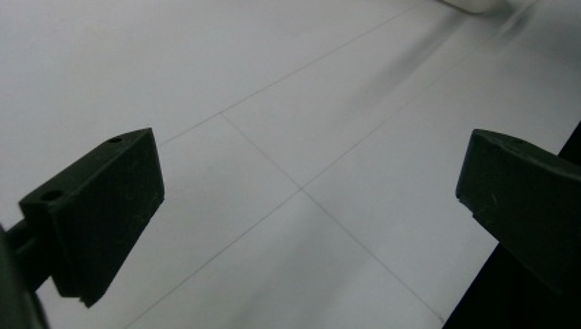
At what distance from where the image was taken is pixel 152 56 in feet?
0.903

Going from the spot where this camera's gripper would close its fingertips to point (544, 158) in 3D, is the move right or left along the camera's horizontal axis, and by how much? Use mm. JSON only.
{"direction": "right", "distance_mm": 54}

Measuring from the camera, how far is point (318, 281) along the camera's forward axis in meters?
0.165

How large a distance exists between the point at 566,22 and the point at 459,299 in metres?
0.383

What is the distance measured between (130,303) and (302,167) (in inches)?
5.03

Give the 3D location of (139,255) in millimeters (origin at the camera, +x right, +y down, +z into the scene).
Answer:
(-86, 52, 168)

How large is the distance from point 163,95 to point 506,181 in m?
0.242

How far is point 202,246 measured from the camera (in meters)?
0.173

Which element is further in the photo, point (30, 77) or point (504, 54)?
point (504, 54)

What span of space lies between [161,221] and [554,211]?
0.593 ft

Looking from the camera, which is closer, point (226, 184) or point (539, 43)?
point (226, 184)

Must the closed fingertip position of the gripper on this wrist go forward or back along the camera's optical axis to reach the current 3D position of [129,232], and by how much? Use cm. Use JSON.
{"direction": "back", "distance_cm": 3.3}

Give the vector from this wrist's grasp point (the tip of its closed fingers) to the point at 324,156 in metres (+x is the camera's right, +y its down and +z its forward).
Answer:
(0.019, -0.001, 0.108)

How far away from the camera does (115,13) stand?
315 millimetres

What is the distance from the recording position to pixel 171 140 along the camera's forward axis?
218 millimetres

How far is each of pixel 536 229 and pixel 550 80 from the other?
12.03 inches

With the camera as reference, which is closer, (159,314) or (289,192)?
(159,314)

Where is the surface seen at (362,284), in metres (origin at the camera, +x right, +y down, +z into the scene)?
(0.040, 0.067, 0.165)

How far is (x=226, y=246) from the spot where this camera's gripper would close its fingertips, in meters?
0.094

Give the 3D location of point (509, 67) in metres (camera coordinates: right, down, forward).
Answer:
(0.216, -0.096, 0.292)

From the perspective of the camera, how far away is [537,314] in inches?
6.27

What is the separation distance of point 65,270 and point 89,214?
0.011 metres

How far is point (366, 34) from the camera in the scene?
1.033 ft

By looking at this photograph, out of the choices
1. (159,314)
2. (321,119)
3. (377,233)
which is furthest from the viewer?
(321,119)

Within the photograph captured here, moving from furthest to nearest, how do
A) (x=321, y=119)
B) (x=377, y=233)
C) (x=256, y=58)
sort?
(x=256, y=58) → (x=321, y=119) → (x=377, y=233)

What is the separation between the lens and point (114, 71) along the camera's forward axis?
10.22 inches

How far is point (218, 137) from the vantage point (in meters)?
0.221
